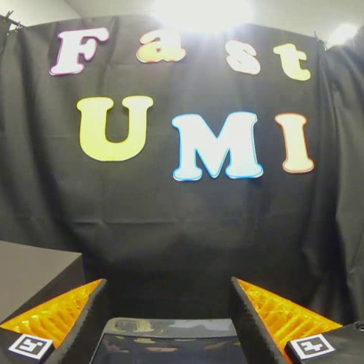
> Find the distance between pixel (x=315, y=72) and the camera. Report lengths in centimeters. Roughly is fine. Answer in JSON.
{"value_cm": 107}
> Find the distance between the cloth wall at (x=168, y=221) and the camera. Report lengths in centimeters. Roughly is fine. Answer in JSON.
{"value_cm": 94}
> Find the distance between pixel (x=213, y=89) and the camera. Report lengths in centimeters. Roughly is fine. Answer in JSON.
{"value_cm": 100}
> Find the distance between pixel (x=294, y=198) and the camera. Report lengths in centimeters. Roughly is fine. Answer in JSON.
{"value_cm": 98}
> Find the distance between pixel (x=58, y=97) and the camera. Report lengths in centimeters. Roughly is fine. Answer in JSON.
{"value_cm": 96}
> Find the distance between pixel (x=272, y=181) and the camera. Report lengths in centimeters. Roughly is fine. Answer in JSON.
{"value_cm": 97}
